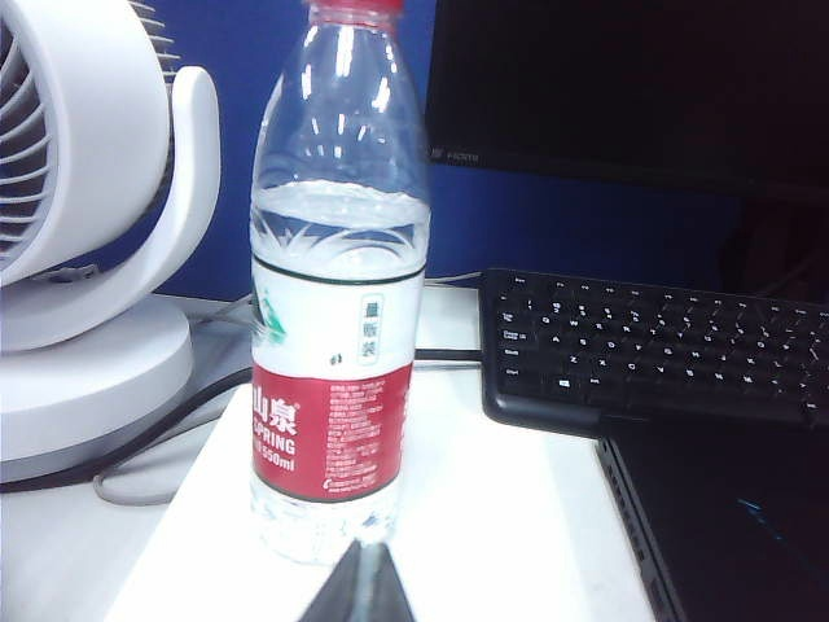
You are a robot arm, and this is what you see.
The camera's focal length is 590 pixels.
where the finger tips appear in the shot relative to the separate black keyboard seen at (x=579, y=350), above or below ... below
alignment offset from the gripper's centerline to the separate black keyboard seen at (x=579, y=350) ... 4.3 inches right, 5.1 inches down
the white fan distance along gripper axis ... 9.0 inches
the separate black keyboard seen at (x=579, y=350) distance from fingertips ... 12.3 inches
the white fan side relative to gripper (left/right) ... left
